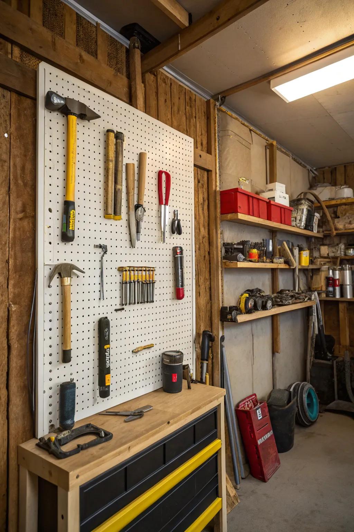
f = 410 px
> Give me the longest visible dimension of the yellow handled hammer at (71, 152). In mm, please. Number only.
410
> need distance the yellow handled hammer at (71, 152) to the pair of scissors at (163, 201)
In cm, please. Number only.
42.8
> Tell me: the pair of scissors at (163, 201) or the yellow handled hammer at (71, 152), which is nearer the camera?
yellow handled hammer
